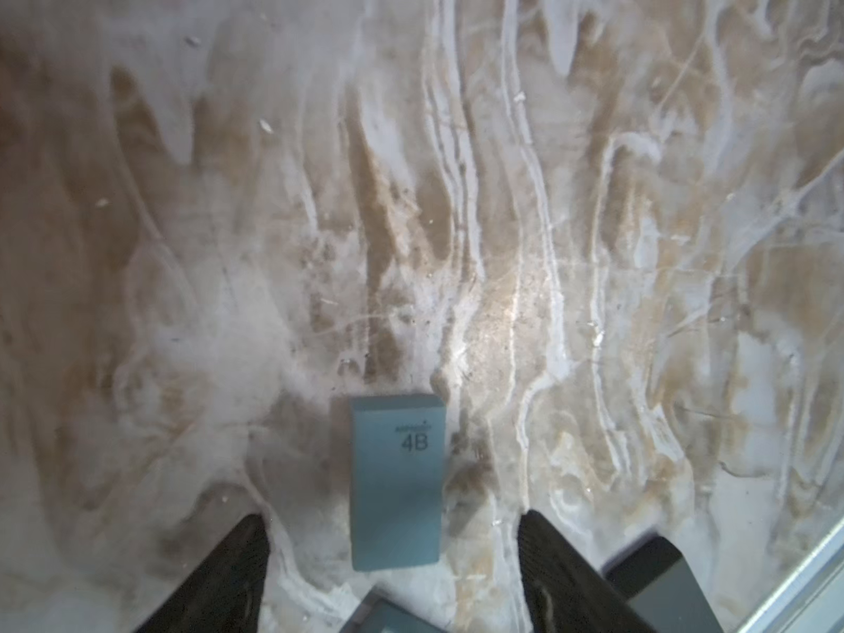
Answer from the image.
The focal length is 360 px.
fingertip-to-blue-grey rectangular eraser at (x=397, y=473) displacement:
Right: 0.0 in, then up: 0.6 in, then forward: 0.2 in
